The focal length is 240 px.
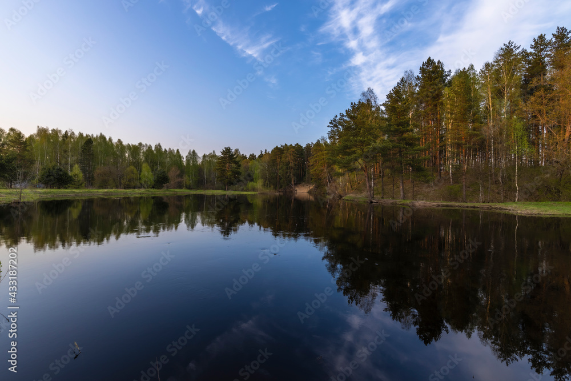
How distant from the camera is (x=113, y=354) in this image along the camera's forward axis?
4.70 metres

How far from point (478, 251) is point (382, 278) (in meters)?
7.27

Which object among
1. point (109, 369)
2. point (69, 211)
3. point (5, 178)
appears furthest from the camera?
point (5, 178)

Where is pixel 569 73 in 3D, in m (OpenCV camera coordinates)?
(29.68, -12.20, 25.06)

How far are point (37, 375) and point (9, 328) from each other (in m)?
2.51

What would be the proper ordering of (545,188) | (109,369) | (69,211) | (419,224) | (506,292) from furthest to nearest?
(545,188), (69,211), (419,224), (506,292), (109,369)

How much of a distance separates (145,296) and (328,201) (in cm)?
4594

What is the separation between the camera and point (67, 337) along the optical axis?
17.1 feet

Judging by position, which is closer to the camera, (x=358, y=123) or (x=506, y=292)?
(x=506, y=292)

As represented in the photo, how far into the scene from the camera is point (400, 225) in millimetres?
19641

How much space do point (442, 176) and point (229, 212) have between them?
4071cm

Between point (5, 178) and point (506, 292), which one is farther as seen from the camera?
point (5, 178)

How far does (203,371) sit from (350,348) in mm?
2963

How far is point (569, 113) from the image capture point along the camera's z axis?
26781 mm

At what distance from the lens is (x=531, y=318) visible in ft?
19.9

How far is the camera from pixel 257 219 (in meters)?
24.5

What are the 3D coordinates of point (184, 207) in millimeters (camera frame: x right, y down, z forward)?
(-15586, 2547, 36812)

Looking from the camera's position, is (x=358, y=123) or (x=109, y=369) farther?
(x=358, y=123)

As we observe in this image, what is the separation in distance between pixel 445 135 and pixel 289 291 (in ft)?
136

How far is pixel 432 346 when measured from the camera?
5.15 metres

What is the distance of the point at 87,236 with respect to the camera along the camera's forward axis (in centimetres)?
1522

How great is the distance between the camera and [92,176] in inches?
2908

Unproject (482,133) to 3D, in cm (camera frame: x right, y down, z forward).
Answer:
(2889, -830, 3516)
